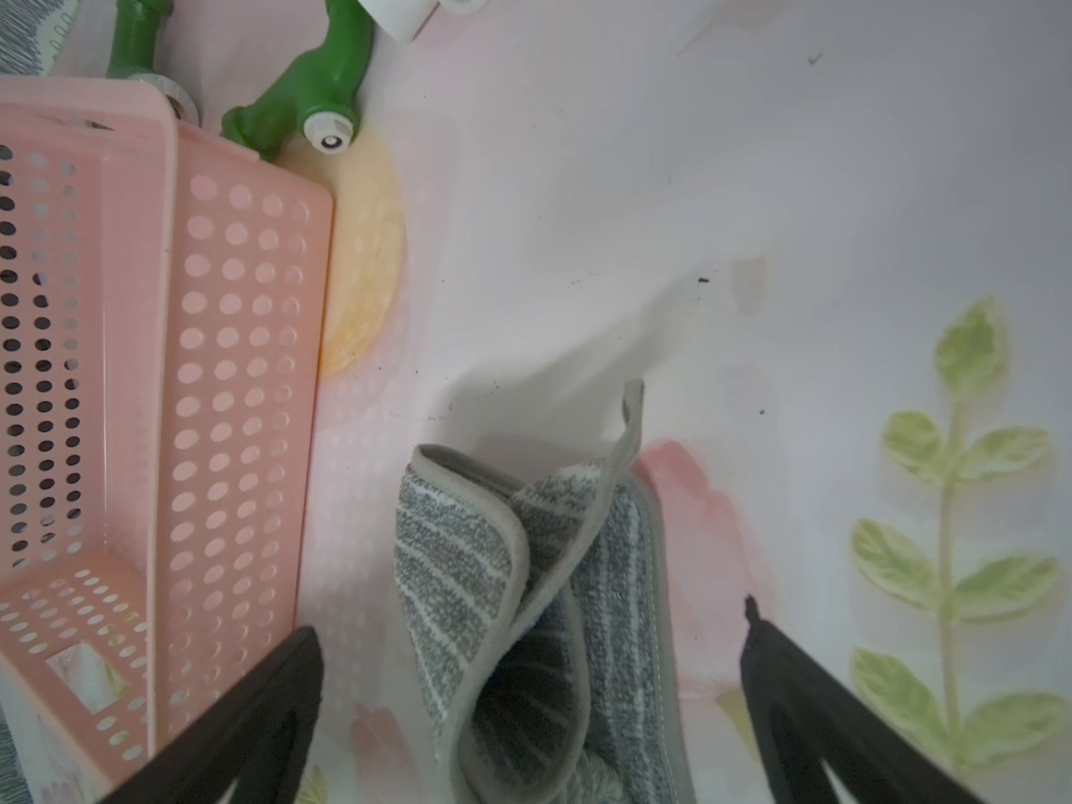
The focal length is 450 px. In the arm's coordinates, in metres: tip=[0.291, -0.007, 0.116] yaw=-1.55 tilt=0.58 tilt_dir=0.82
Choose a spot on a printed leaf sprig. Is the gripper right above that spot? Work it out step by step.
Printed leaf sprig: at (1018, 721)
Where the gripper would land: (636, 510)
Error right in the picture ≈ 0.123 m
Error up in the picture ≈ -0.051 m
Picture right, in the arm's axes = (cos(yaw), sin(yaw)) = (cos(-1.55), sin(-1.55)) = (0.021, -1.000)
Picture up, in the arm's axes = (-sin(yaw), cos(yaw)) = (1.000, 0.021)
Move = error right · picture right + error up · picture up = 0.123 · (0.021, -1.000) + (-0.051) · (1.000, 0.021) = (-0.048, -0.124) m
Goal = tip + move = (0.291, -0.007) + (-0.048, -0.124) = (0.243, -0.131) m
Distance to move = √((-0.048)² + (-0.124)²) = 0.133 m
Lined up (within 0.02 m)? 0.133 ≥ 0.02, so no
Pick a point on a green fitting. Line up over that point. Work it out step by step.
Green fitting: at (134, 40)
Where the gripper would land: (636, 510)
Error right in the picture ≈ -0.319 m
Error up in the picture ≈ 0.246 m
Picture right, in the arm's axes = (cos(yaw), sin(yaw)) = (cos(-1.55), sin(-1.55)) = (0.021, -1.000)
Picture up, in the arm's axes = (-sin(yaw), cos(yaw)) = (1.000, 0.021)
Move = error right · picture right + error up · picture up = -0.319 · (0.021, -1.000) + 0.246 · (1.000, 0.021) = (0.239, 0.324) m
Goal = tip + move = (0.291, -0.007) + (0.239, 0.324) = (0.530, 0.317) m
Distance to move = √(0.239² + 0.324²) = 0.403 m
Lined up before moving (within 0.02 m)? 0.403 ≥ 0.02, so no
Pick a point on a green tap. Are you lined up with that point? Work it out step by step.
Green tap: at (308, 102)
Where the gripper would land: (636, 510)
Error right in the picture ≈ -0.155 m
Error up in the picture ≈ 0.173 m
Picture right, in the arm's axes = (cos(yaw), sin(yaw)) = (cos(-1.55), sin(-1.55)) = (0.021, -1.000)
Picture up, in the arm's axes = (-sin(yaw), cos(yaw)) = (1.000, 0.021)
Move = error right · picture right + error up · picture up = -0.155 · (0.021, -1.000) + 0.173 · (1.000, 0.021) = (0.170, 0.159) m
Goal = tip + move = (0.291, -0.007) + (0.170, 0.159) = (0.461, 0.152) m
Distance to move = √(0.170² + 0.159²) = 0.233 m
Lined up (within 0.02 m)? 0.233 ≥ 0.02, so no
